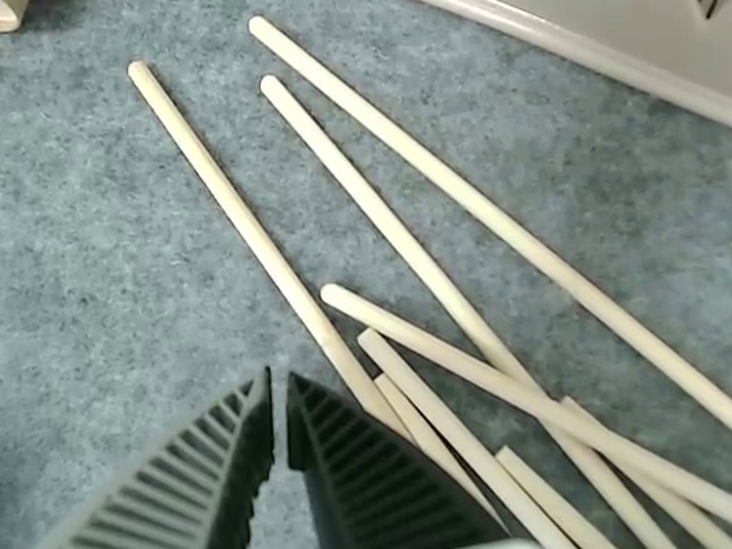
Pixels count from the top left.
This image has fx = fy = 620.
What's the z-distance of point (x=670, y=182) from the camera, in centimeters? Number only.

17.0

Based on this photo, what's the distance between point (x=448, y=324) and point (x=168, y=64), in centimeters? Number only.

10.8

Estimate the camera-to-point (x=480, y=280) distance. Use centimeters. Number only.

16.6

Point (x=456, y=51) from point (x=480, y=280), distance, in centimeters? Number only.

6.5

